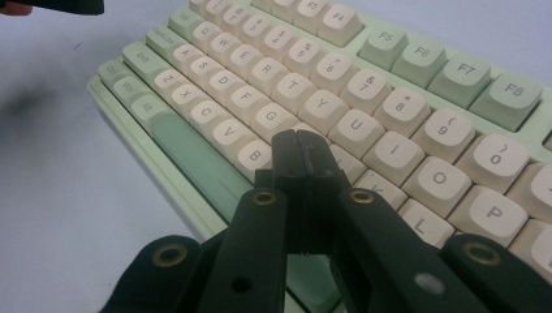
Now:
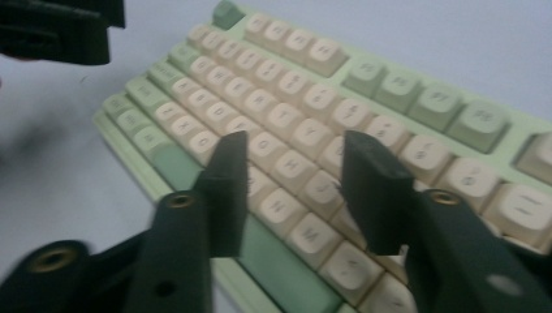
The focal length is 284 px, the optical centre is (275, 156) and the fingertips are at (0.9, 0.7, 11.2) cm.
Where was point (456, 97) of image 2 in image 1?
[485, 69]
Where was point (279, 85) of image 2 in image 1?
[289, 53]
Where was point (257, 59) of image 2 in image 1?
[265, 25]
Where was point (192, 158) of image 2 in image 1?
[193, 128]
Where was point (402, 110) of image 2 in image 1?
[423, 82]
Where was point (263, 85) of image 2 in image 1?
[272, 53]
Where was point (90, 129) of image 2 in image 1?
[84, 97]
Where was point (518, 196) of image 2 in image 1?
[550, 176]
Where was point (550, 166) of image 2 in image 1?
out of view
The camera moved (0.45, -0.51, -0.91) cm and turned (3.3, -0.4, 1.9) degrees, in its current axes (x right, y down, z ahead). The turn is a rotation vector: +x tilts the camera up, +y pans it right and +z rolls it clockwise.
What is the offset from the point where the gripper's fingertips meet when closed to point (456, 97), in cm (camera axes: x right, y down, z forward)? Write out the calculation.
Same point in image 1: (485, 69)
Lens distortion: small
Corrected for the turn = (485, 69) rotated by (-3.3, 0.4, -1.9) degrees = (482, 79)
Shift in x = 482 − 456 = 26 px
Pixels from centre = 482 − 275 = 207 px
Depth = (focal length × move right − pixels from centre × move ahead) ÷ shift = (284 × 0.45 − 207 × (-0.91)) ÷ 26 = (127.8 − (-188.37)) ÷ 26 = 316.17 ÷ 26 = 12.2 cm
Right of the camera = (x − centre x) × depth ÷ focal length = (456 − 275) × 12.2 ÷ 284 = 7.8 cm
Down from the camera = (y − centre y) × depth ÷ focal length = (97 − 156) × 12.2 ÷ 284 = -2.5 cm
From the fingertips = (right, down, depth) − fingertips = (7.8, -2.5, 12.2) − (0.9, 0.7, 11.2) = (6.9, -3.2, 1.0) cm
Between the fingers? no
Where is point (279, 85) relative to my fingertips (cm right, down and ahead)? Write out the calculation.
Same point in image 1: (289, 53)
Lens distortion: small
Corrected for the turn = (289, 53) rotated by (-3.3, 0.4, -1.9) degrees = (288, 71)
Shift in y = 71 − 85 = -14 px
Pixels from centre = 71 − 156 = -85 px
Depth = (focal length × move down − pixels from centre × move ahead) ÷ shift = (284 × (-0.51) − (-85) × (-0.91)) ÷ (-14) = (-144.84 − 77.35) ÷ (-14) = -222.19 ÷ (-14) = 15.9 cm
Right of the camera = (x − centre x) × depth ÷ focal length = (279 − 275) × 15.9 ÷ 284 = 0.2 cm
Down from the camera = (y − centre y) × depth ÷ focal length = (85 − 156) × 15.9 ÷ 284 = -4.0 cm
From the fingertips = (right, down, depth) − fingertips = (0.2, -4.0, 15.9) − (0.9, 0.7, 11.2) = (-0.7, -4.7, 4.7) cm
Between the fingers? no
